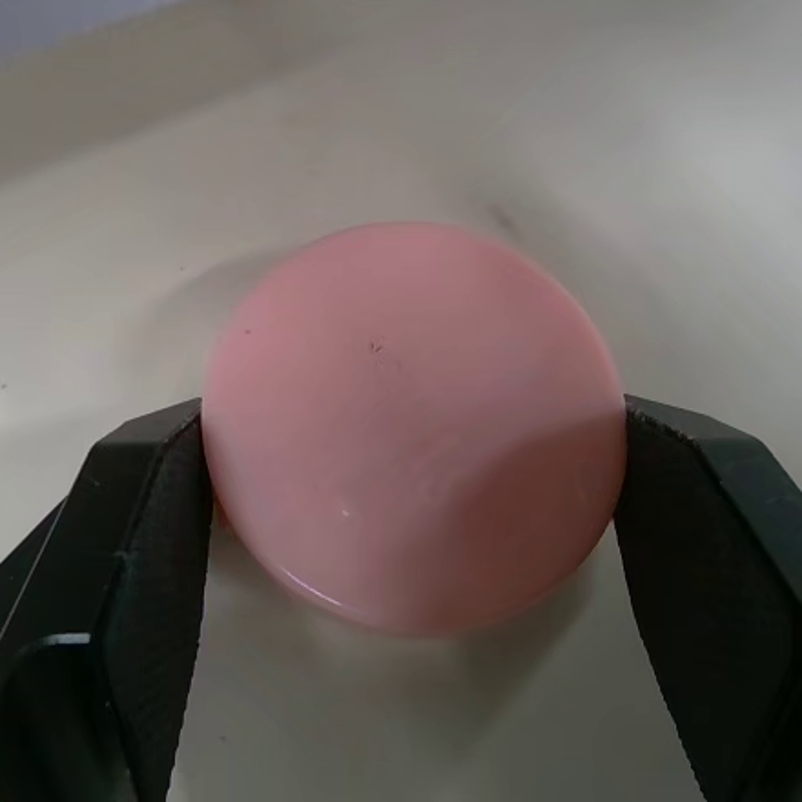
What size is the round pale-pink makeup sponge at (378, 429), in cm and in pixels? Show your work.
Actual size ≈ 5.3 cm
Edges: (203, 429), (624, 429)
Size in pixels = 624 - 203 = 421 px
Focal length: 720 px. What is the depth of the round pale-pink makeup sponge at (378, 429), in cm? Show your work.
Depth = focal length · actual size / size in pixels = 720 · 5.3 / 421 = 9.1 cm
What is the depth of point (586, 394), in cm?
9.0
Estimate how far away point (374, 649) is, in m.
0.092
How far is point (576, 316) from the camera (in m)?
0.094
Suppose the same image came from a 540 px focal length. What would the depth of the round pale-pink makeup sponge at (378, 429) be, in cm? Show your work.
Depth = focal length · actual size / size in pixels = 540 · 5.3 / 421 = 6.8 cm
